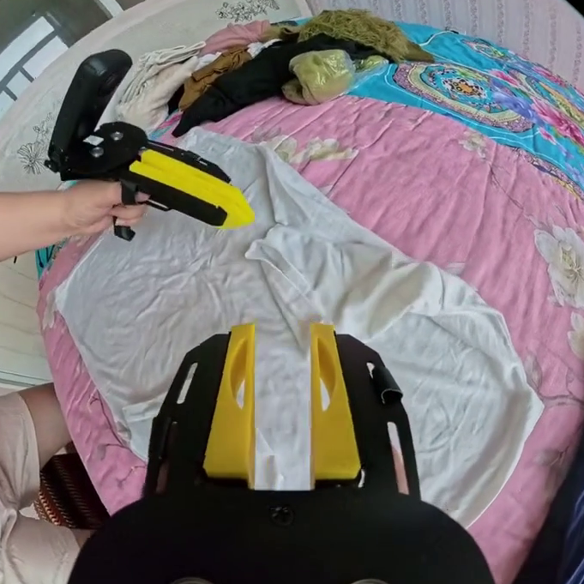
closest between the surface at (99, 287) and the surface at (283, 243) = The surface at (283, 243)
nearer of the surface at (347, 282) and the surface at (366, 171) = The surface at (347, 282)
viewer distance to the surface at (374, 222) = 10 inches
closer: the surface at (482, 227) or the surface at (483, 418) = The surface at (483, 418)
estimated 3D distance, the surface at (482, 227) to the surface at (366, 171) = 6 inches
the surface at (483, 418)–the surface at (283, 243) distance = 10 inches
